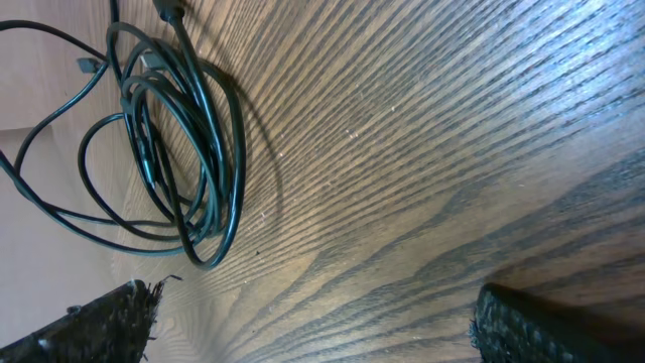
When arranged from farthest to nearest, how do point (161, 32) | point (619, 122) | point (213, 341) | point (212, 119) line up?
1. point (213, 341)
2. point (161, 32)
3. point (212, 119)
4. point (619, 122)

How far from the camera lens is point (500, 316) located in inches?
3.22

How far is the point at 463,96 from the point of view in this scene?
0.085m

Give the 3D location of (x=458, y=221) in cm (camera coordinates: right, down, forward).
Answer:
(4.1, 1.2, 9.6)

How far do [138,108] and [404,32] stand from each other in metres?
0.198

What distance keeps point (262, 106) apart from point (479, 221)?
3.98 inches

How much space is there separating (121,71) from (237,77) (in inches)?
6.92

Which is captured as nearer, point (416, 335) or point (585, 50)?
point (585, 50)

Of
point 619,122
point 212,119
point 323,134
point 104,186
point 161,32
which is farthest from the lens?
point 104,186

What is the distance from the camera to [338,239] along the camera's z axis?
0.137 m

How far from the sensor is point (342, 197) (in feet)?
0.419

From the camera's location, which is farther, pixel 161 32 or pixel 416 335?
pixel 161 32

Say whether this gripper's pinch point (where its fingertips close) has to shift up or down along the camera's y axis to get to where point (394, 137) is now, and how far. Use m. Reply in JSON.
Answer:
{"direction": "up", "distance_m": 0.048}

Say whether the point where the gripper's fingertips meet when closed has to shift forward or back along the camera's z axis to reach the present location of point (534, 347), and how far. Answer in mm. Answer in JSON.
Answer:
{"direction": "back", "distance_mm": 25}

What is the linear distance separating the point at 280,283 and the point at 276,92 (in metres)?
0.106

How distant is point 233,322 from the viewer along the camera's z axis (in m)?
0.256

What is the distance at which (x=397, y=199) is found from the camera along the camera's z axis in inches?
4.30

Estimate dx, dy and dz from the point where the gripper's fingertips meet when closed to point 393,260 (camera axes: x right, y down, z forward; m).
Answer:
(0.027, -0.006, 0.023)

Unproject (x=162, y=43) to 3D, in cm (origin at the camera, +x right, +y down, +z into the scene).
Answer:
(-8.7, -7.6, 18.0)

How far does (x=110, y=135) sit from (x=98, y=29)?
0.126 m

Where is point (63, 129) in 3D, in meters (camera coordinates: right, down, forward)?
(-0.515, -0.102, 0.652)

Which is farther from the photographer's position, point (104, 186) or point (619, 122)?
point (104, 186)

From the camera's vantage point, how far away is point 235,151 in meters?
0.163

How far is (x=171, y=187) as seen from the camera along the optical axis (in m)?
0.223

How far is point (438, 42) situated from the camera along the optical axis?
85 millimetres

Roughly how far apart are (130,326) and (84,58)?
0.378 m

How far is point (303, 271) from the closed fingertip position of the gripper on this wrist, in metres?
0.069
